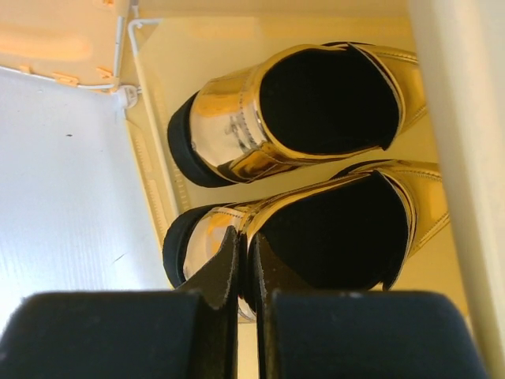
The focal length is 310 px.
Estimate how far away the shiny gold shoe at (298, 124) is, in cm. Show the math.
True span ≈ 6.3 cm
Edge pixels: (280, 52), (308, 164)
Span in the image = √((308 - 280)² + (164 - 52)²) = 115 px
Distance from the camera = focal length × true span / span in the image = 310 × 6.3 / 115 = 17.0 cm
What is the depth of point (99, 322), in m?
0.03
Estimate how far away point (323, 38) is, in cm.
28.7
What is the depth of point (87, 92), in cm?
34.3
